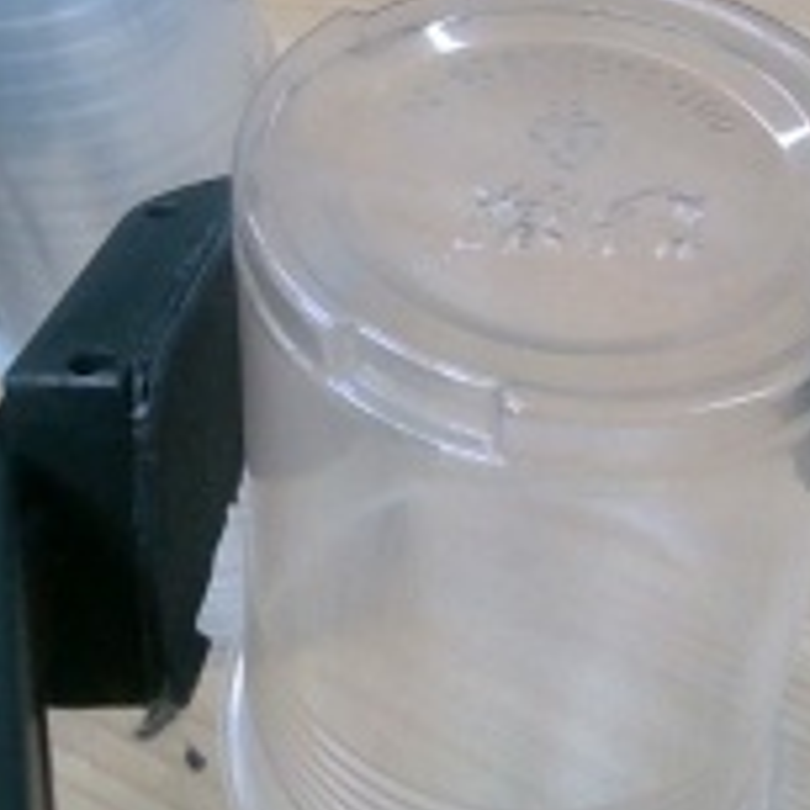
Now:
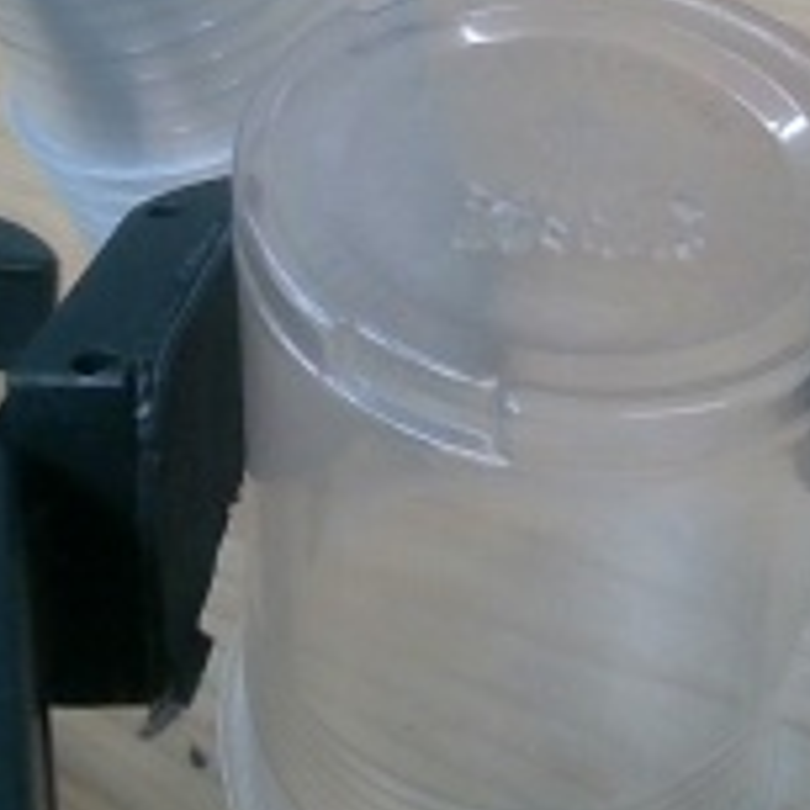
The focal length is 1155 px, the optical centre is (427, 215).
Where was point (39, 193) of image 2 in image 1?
out of view
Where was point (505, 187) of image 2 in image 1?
moved
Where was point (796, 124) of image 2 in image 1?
moved
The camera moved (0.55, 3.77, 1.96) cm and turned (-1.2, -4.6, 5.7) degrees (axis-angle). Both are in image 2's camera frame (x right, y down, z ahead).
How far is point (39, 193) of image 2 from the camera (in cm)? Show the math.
In image 1: out of view, so can't triangulate
Depth by eye ≈ 32.7 cm
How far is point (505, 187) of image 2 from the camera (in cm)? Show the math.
In image 1: it moved, so can't triangulate
Depth by eye ≈ 8.7 cm
